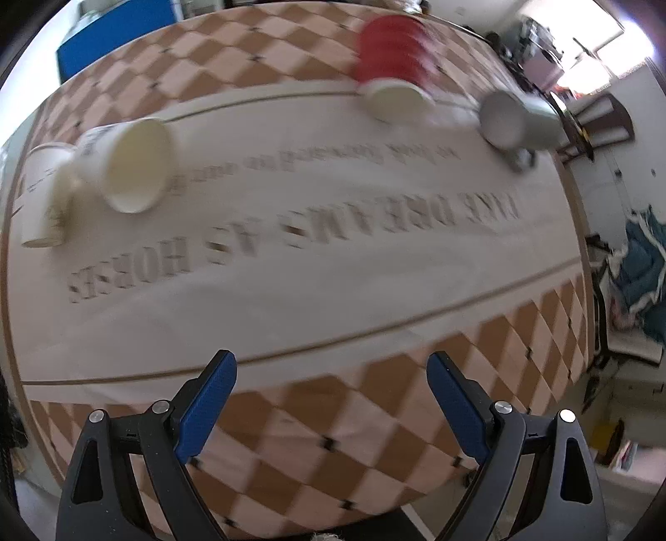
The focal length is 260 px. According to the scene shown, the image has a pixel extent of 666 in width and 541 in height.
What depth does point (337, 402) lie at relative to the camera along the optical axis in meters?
0.18

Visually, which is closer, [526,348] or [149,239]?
[149,239]

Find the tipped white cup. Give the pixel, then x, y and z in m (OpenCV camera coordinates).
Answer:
[129, 167], at (-0.141, -0.081, 0.125)

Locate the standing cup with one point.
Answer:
(42, 196)

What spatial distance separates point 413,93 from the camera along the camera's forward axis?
0.16 metres

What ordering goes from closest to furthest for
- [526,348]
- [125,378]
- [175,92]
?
[125,378] < [175,92] < [526,348]

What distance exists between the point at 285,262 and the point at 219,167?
0.10 m

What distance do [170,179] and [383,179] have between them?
18.3cm

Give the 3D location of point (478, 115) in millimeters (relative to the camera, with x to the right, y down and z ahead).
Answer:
(178, -202, 223)

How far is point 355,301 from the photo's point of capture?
193mm

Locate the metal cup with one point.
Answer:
(516, 121)

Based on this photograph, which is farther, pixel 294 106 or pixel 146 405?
pixel 294 106

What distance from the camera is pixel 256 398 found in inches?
6.87

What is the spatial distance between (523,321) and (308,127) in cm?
29.8

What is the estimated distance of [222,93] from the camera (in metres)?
0.18

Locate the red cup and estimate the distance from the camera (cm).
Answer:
[391, 71], 15.2 cm

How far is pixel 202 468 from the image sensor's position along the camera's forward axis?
159 millimetres

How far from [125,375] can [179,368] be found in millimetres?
59

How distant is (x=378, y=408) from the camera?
190 millimetres

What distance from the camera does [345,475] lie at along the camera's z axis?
0.593 feet

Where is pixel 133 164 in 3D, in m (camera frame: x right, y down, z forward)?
(-0.140, -0.084, 0.127)
